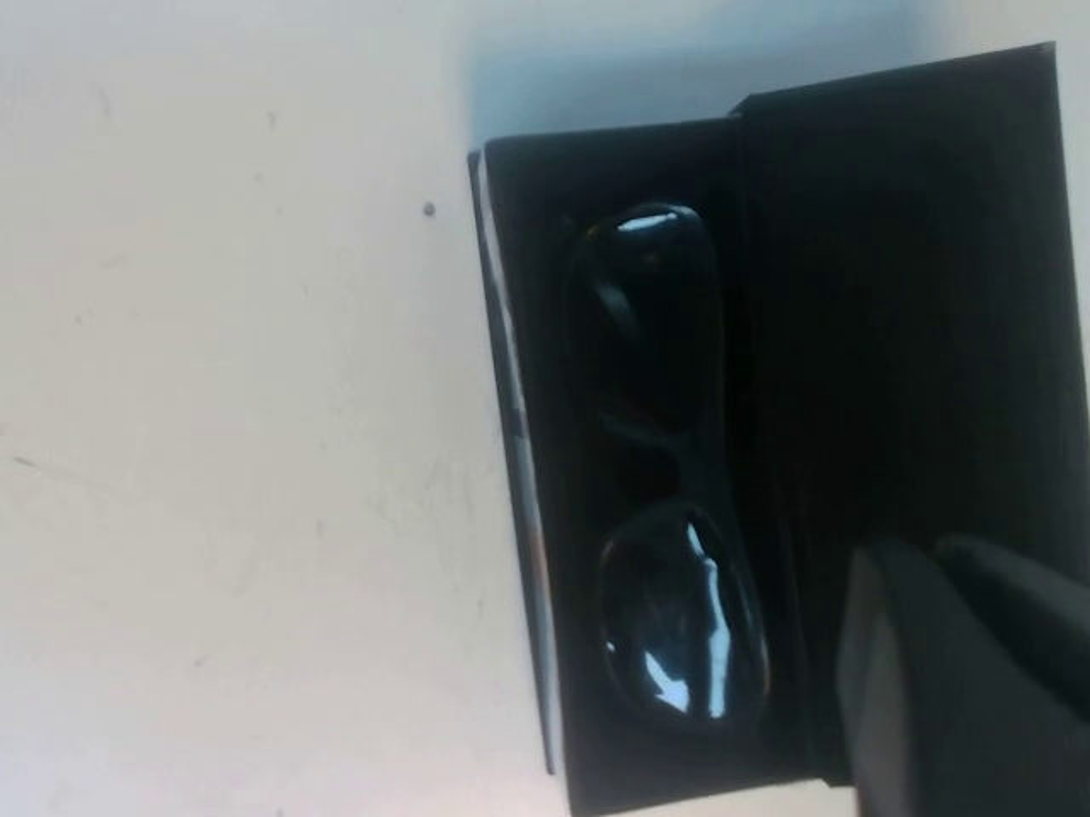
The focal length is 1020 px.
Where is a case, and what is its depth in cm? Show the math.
Position in the image: (901, 290)
Opposite edges: (759, 94), (847, 781)
Apparent size = √((847 - 759)² + (781 - 94)²) = 693 px
Actual size ≈ 16.9 cm
Depth = focal length · actual size / apparent size = 1020 · 16.9 / 693 = 24.9 cm
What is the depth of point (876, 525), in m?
0.246
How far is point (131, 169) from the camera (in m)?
0.263
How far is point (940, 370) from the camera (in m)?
0.240
